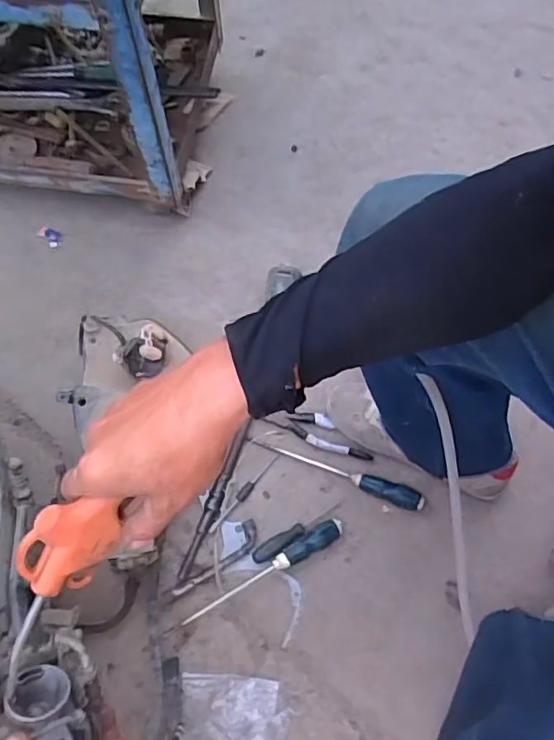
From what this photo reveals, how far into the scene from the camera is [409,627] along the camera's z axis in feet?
2.434

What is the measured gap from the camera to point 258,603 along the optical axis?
762 millimetres

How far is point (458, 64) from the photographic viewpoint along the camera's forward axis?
1.180 meters

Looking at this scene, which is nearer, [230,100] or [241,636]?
[241,636]

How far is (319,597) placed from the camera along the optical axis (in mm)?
759

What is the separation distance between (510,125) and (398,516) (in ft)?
2.345

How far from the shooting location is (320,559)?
77.8 centimetres

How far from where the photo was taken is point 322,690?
28.42 inches

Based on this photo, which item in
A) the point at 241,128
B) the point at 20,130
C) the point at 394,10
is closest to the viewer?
the point at 20,130

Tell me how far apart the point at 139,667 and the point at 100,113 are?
0.826m

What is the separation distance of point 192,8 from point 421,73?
0.506 m

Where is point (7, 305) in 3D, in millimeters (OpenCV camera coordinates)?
(-427, -102, 926)

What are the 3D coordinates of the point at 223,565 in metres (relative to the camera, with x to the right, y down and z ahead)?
(-0.071, 0.261, 0.778)

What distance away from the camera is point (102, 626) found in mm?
747

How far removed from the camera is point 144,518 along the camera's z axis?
1.248 feet

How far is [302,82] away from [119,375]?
704 millimetres

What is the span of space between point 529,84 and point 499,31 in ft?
0.568

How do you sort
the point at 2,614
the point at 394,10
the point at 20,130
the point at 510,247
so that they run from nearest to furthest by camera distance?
the point at 510,247
the point at 2,614
the point at 20,130
the point at 394,10

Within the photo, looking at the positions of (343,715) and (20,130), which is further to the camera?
(20,130)

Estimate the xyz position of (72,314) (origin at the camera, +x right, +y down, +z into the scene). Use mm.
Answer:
(-319, -87, 909)

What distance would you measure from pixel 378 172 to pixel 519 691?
0.791 m

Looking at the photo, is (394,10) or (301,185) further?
(394,10)

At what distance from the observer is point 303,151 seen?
1059mm
